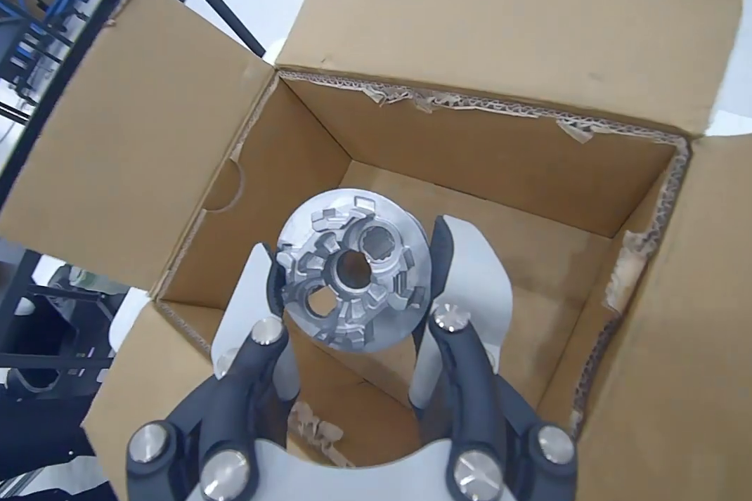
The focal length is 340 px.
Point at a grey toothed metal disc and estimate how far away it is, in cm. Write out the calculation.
Position in the image: (348, 246)
Endpoints: (353, 189), (353, 351)
Size in pixels = 351 - 189 = 162 px
True size: about 5.6 cm
Depth = focal length * true size / size in pixels = 340 * 5.6 / 162 = 11.8 cm
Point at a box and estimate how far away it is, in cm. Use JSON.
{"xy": [526, 83], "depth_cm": 18.9}
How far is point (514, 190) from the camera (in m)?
0.291
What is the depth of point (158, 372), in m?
0.246
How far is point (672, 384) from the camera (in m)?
0.128
